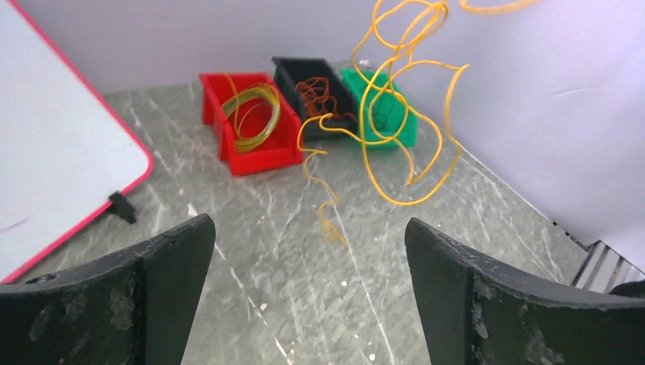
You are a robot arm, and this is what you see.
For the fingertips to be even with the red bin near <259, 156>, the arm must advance 0.264 metres.
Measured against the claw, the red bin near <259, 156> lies left.
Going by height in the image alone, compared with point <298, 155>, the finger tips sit lower.
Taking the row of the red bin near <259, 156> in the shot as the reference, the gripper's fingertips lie below it.
